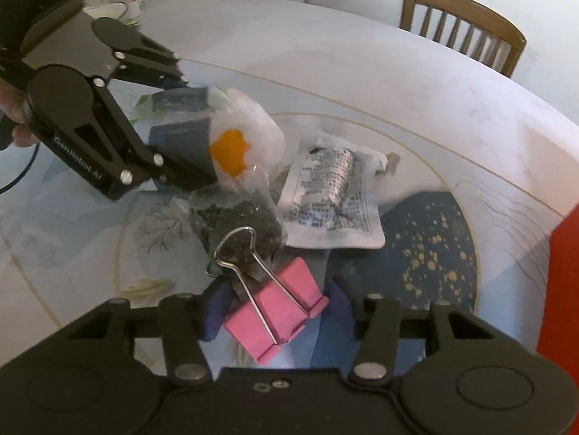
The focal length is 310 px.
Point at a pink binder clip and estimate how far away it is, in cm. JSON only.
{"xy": [266, 323], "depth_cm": 12.7}
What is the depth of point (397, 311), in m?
0.08
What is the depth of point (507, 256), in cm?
18.3
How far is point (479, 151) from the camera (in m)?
0.25
